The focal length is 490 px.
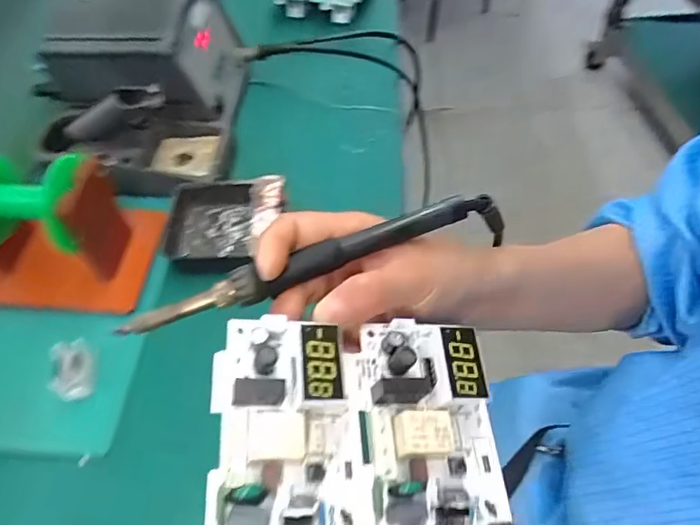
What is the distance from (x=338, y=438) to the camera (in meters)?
0.201

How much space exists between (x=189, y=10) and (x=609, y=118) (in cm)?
151.8

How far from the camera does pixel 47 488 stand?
29.0 centimetres

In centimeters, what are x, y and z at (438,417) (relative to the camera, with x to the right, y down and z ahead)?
(3.5, 6.2, 19.9)

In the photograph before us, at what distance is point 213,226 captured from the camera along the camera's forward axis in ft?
1.352

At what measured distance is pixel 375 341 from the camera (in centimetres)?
22.7

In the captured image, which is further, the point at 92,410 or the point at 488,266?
the point at 92,410

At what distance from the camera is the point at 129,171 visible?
1.326 ft

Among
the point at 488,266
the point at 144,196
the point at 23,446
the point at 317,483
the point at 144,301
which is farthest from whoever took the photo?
the point at 144,196

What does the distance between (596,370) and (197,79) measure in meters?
0.462

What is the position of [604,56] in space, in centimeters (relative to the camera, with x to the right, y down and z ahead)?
(81.8, -66.8, 162.3)

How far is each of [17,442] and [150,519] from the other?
0.332 ft

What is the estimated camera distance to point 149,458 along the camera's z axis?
12.25 inches

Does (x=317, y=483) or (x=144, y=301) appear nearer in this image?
(x=317, y=483)

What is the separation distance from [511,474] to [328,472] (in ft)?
0.907

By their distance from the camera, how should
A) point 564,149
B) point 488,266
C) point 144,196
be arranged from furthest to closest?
point 564,149
point 144,196
point 488,266

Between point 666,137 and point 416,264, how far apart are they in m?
1.731

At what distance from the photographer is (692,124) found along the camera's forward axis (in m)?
1.627

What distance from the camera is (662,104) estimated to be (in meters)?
1.586

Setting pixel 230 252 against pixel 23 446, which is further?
pixel 230 252

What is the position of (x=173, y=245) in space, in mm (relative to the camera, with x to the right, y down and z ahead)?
(-143, -14, 385)

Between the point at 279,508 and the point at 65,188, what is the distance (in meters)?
0.255

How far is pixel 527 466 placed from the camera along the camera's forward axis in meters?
0.412
